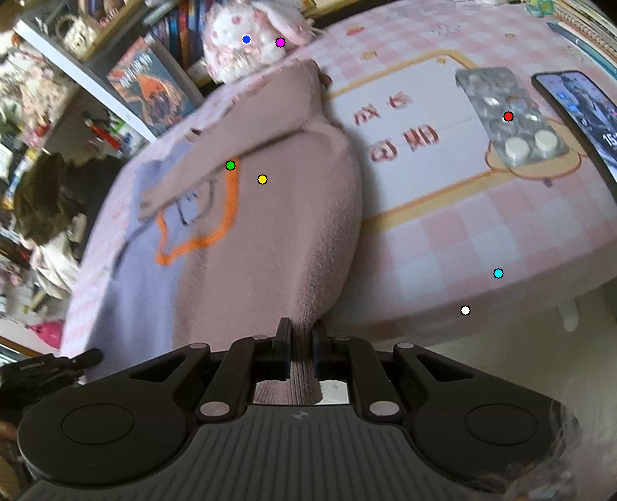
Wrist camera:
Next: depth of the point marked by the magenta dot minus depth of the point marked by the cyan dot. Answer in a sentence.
The point marked by the magenta dot is more remote from the camera than the point marked by the cyan dot by 28.5cm.
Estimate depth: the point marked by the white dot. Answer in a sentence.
In camera coordinates, the point marked by the white dot has a depth of 13.8cm.
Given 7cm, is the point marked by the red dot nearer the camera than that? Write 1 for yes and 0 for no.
0
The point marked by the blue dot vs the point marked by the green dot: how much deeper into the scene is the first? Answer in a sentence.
With the point marked by the green dot set to zero depth, the point marked by the blue dot sits at 13.0cm.
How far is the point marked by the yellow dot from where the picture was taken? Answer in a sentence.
The distance between the camera and the point marked by the yellow dot comes out to 24.6cm.
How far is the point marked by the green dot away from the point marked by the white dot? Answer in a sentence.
The point marked by the green dot and the point marked by the white dot sit about 25.3cm from each other.
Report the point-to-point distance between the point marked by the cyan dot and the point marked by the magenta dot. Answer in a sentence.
The point marked by the cyan dot and the point marked by the magenta dot sit about 51.7cm from each other.
